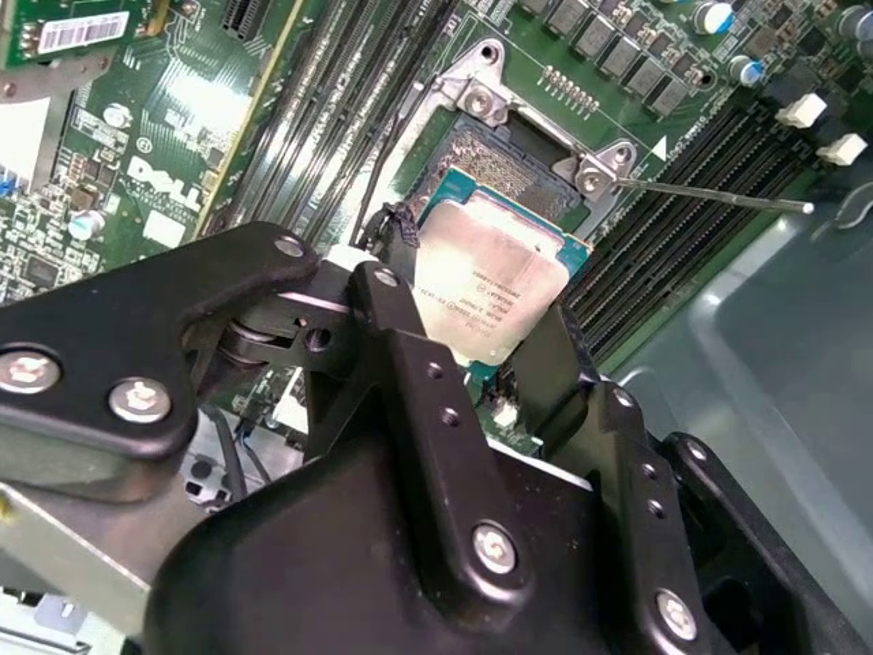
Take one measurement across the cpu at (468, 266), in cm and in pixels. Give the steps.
Physical span ≈ 4.3 cm
Edges: (419, 236), (543, 312)
Span in pixels = √((543 - 419)² + (312 - 236)²) = 145 px
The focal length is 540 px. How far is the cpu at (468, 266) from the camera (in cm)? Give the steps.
Depth = focal length · physical span / span in pixels = 540 · 4.3 / 145 = 16.0 cm
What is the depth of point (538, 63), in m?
0.168
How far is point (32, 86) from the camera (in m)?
0.123
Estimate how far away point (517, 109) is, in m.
0.171
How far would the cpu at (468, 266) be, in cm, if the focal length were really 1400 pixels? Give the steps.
Depth = focal length · physical span / span in pixels = 1400 · 4.3 / 145 = 41.5 cm
